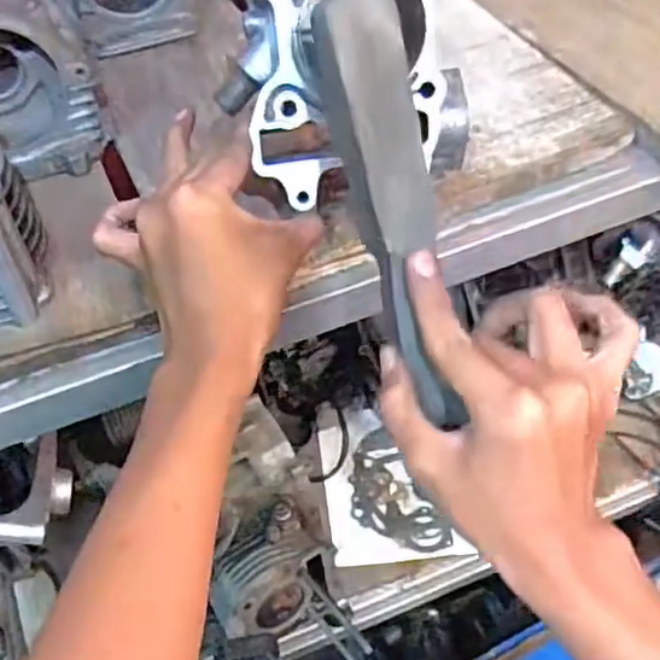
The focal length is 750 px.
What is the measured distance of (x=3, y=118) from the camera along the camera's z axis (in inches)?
19.75

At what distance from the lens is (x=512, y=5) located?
2.136 ft

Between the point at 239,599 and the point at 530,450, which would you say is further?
the point at 239,599

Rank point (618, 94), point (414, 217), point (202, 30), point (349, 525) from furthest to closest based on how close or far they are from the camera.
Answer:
point (349, 525)
point (202, 30)
point (618, 94)
point (414, 217)

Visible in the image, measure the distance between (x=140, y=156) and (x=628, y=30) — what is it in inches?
14.53

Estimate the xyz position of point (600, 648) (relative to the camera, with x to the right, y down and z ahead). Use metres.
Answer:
(0.115, 0.138, 0.326)

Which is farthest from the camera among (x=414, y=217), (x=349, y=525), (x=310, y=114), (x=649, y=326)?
(x=649, y=326)

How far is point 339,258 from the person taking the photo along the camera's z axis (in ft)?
1.499

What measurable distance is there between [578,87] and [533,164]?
0.267 ft

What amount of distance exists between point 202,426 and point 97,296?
0.117m

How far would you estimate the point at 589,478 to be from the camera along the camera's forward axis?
0.347m

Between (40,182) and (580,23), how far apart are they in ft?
1.381

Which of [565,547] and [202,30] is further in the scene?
[202,30]

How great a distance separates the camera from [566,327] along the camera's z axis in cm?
34.9

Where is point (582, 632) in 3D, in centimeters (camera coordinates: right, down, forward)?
(10.9, 13.2, 32.9)

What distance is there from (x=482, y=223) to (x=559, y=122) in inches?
3.57

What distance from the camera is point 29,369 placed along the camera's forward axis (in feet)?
1.327

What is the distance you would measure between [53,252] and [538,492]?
1.003 ft

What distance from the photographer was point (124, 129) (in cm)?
54.3

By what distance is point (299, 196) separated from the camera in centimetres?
42.2

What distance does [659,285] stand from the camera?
1123mm

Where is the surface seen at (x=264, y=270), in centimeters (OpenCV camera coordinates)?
(-3.4, -2.9, 38.9)

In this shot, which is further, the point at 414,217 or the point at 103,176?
the point at 103,176
